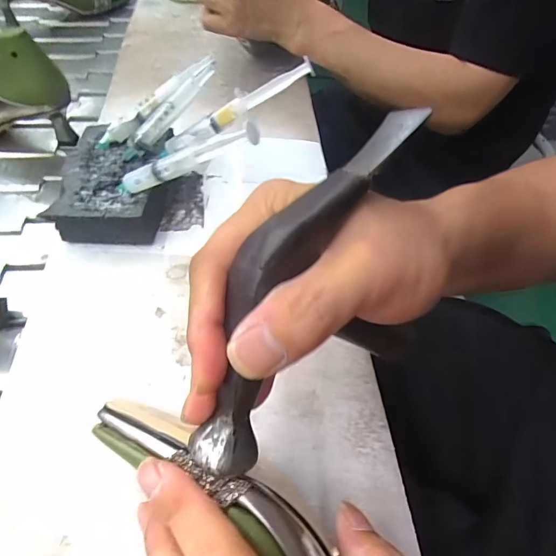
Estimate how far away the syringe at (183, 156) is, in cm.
28.8
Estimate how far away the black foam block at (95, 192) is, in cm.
35.1
